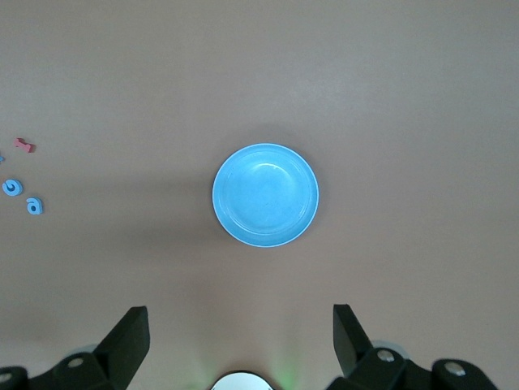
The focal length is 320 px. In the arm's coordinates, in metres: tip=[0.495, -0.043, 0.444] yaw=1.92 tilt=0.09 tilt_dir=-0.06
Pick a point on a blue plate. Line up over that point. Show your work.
Blue plate: pixel (265, 190)
Where the gripper would land: (261, 181)
Offset right in the image ≈ 0.007 m
Offset up in the image ≈ -0.018 m
Image right, in the arm's axes = (cos(yaw), sin(yaw)) = (cos(1.92), sin(1.92)) = (-0.342, 0.940)
Image up, in the arm's axes = (-sin(yaw), cos(yaw)) = (-0.940, -0.342)
Move = offset right · image right + offset up · image up = 0.007 · (-0.342, 0.940) + (-0.018) · (-0.940, -0.342) = (0.015, 0.013) m
Goal = tip + move = (0.495, -0.043) + (0.015, 0.013) = (0.510, -0.030) m
Distance to move = √(0.015² + 0.013²) = 0.01985 m
Already lined up (within 0.02 m)? 0.01985 < 0.02, so yes
